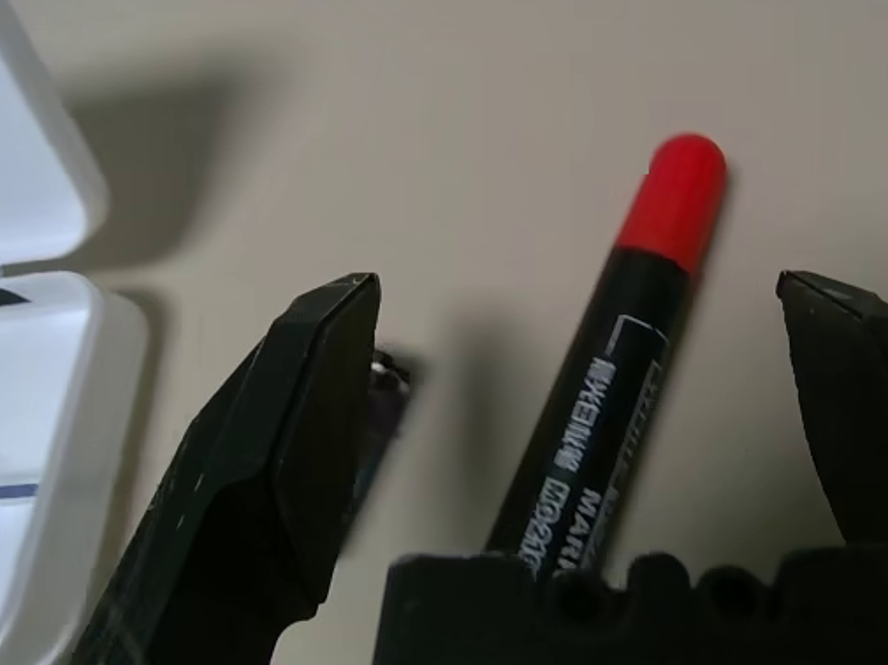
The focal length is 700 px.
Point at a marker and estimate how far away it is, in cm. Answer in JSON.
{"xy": [565, 495], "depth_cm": 11.5}
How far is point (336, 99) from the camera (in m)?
0.19
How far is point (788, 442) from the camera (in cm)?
12.8
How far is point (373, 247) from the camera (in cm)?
16.6
